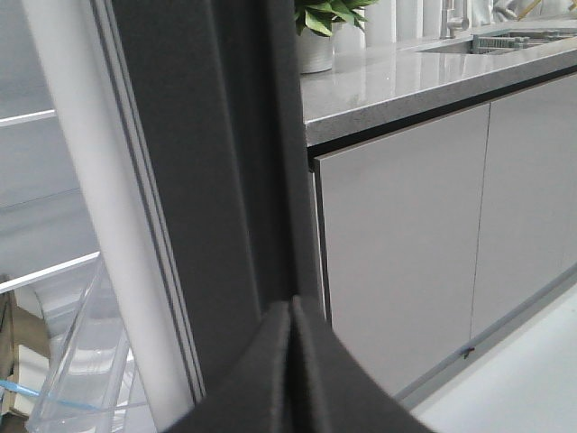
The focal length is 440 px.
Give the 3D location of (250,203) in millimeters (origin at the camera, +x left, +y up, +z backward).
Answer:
(19, 1, -197)

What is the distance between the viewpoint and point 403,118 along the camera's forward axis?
83.6 cm

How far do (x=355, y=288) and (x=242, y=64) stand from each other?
75.6 centimetres

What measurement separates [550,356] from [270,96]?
53.02 inches

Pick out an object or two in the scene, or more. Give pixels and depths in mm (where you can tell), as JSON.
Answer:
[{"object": "potted plant", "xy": [319, 26], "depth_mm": 978}, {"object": "stone countertop", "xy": [406, 81]}]

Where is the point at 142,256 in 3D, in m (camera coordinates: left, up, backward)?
(0.057, -0.019, -0.170)

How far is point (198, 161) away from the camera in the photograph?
177 mm

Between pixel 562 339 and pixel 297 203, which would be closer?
pixel 297 203

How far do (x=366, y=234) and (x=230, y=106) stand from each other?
2.296 feet

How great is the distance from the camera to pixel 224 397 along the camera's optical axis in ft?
0.234

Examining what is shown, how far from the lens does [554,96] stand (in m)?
1.065

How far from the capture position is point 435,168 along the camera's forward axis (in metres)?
0.906

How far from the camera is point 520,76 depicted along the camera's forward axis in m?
0.963

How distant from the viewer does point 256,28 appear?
180 millimetres

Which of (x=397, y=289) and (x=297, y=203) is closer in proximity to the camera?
(x=297, y=203)

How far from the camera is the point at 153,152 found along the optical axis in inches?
6.53

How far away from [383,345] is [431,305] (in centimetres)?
15.8

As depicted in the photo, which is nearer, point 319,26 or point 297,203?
point 297,203
